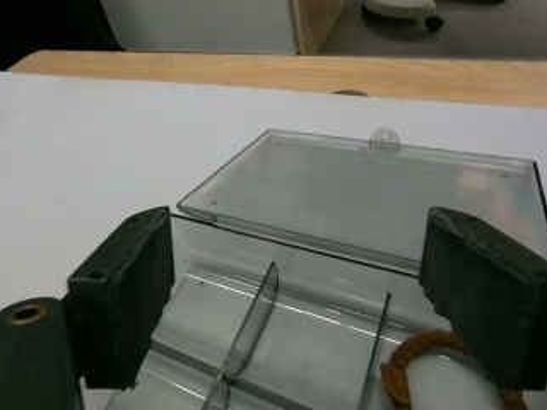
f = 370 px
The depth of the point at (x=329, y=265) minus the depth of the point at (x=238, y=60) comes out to -26.9 centimeters.
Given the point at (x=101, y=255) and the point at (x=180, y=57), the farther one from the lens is the point at (x=180, y=57).
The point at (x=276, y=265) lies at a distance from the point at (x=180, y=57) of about 38.4 centimeters.
